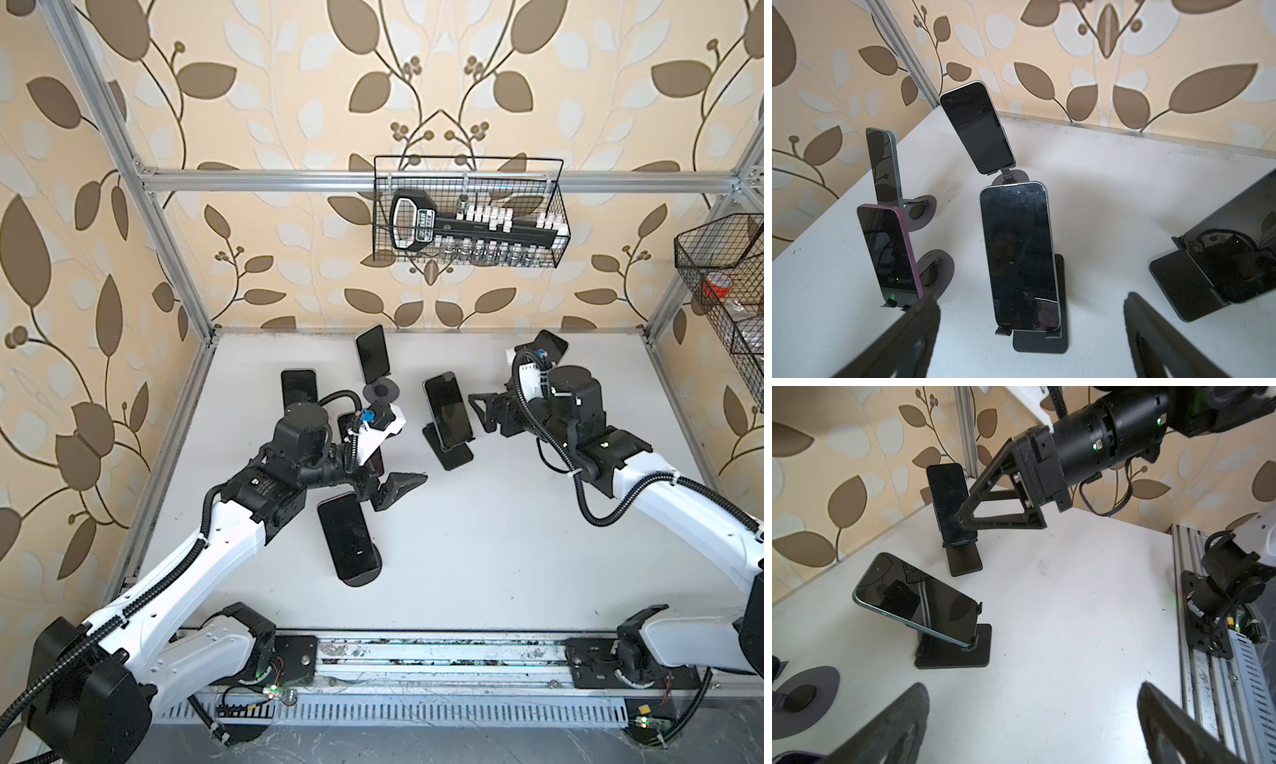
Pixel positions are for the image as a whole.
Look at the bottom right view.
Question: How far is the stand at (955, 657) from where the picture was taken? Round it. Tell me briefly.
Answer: Roughly 34 cm.

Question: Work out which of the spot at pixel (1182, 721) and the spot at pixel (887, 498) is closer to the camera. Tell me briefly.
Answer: The spot at pixel (1182, 721), it seems.

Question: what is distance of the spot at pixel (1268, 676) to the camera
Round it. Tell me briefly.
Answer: Somewhere near 33 cm.

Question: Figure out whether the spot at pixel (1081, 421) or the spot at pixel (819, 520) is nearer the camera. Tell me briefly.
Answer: Should be the spot at pixel (1081, 421).

